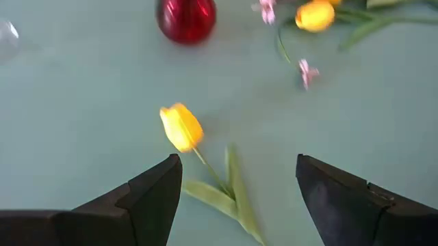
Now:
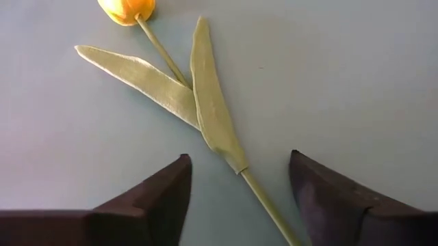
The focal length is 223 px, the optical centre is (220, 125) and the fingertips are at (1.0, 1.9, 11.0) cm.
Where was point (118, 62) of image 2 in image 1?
[195, 187]
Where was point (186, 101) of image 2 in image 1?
[232, 207]
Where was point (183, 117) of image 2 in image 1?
[231, 218]
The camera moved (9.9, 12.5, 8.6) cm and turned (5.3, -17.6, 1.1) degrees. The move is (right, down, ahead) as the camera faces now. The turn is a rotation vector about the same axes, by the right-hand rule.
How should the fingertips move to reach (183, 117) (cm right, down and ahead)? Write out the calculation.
Match in image 1: (231, 218)
Lens distortion: small
Without the rotation = (231, 218) rotated by (-5.3, 17.6, -1.1) degrees = (308, 250)
Parallax in y = 250 - 117 = 133 px
Pixels from centre = 250 - 125 = 125 px
Depth = (focal length × move down - pixels from centre × move ahead) / parallax = (223 × 12.5 - 125 × 8.6) / 133 = (2787.5 - 1075) / 133 = 1712.5 / 133 = 12.9 cm
Right of the camera = (x - centre x) × depth / focal length = (183 - 220) × 12.9 / 223 = -2.1 cm
Down from the camera = (y - centre y) × depth / focal length = (117 - 125) × 12.9 / 223 = -0.5 cm
Offset = (right, down, depth) - fingertips = (-2.1, -0.5, 12.9) - (1.0, 1.9, 11.0) = (-3.1, -2.4, 1.9) cm
Between the fingers? no
